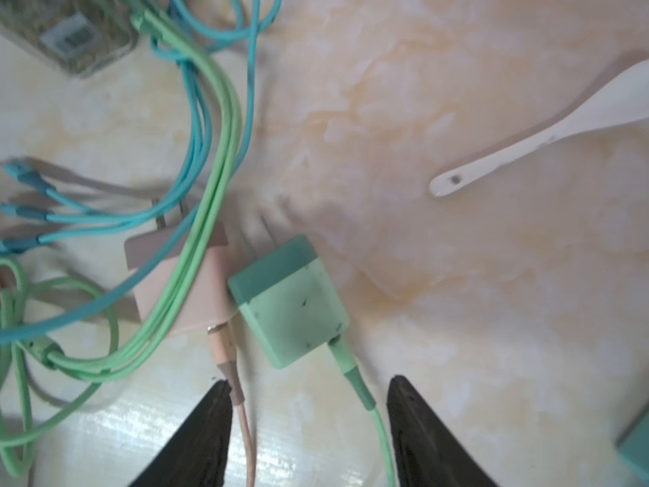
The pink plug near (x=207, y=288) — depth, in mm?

123

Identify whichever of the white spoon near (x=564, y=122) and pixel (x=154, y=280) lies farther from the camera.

white spoon near (x=564, y=122)

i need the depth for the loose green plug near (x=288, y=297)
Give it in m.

0.123

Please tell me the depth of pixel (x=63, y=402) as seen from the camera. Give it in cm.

14.6

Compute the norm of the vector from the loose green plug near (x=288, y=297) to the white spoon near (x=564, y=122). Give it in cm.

16.1

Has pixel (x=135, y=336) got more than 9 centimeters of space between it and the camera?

yes

